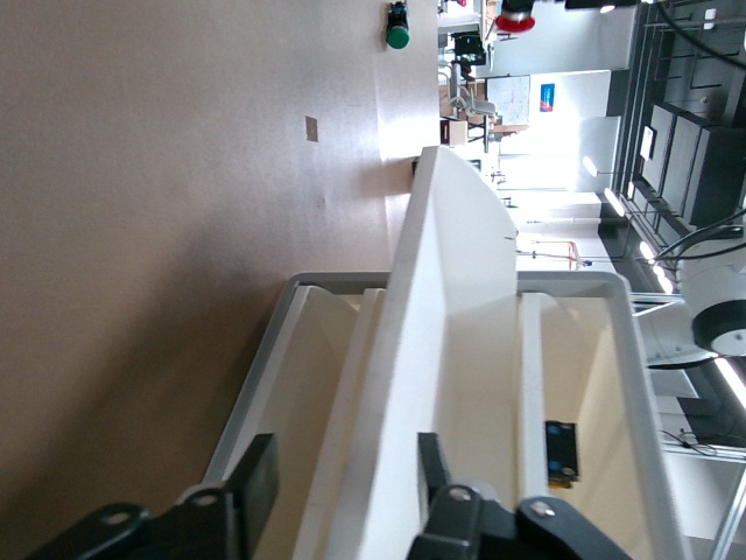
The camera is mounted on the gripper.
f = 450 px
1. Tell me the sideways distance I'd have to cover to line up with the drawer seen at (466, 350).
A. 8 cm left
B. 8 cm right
B. 8 cm right
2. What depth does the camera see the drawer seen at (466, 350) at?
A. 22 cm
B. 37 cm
B. 37 cm
